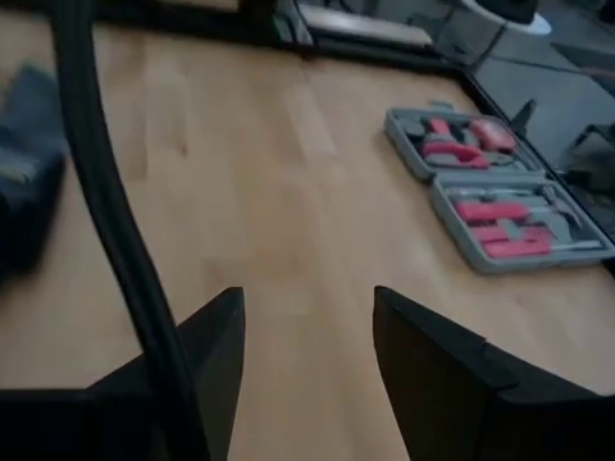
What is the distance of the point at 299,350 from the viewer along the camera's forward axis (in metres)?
0.315

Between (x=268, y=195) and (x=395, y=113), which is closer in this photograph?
(x=268, y=195)

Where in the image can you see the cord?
(114, 231)

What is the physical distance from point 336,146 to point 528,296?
0.260 m

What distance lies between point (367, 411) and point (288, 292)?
0.352 ft

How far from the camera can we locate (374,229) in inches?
16.85

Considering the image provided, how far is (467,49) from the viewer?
310.1cm

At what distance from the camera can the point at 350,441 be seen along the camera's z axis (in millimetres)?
284

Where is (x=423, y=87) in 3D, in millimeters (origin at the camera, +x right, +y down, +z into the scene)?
(182, -227, 676)

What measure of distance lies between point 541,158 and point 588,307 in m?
0.238

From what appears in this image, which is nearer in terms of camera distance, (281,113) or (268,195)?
(268,195)

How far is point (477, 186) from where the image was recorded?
50.2 cm

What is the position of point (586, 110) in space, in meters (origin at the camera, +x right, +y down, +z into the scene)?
(1.944, -0.841, 3.070)

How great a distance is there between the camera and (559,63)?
3.605m

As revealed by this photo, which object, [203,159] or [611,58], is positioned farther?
[611,58]

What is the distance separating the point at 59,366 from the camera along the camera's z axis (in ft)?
0.824

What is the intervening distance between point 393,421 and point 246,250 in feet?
0.578

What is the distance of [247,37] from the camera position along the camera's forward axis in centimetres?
58.6
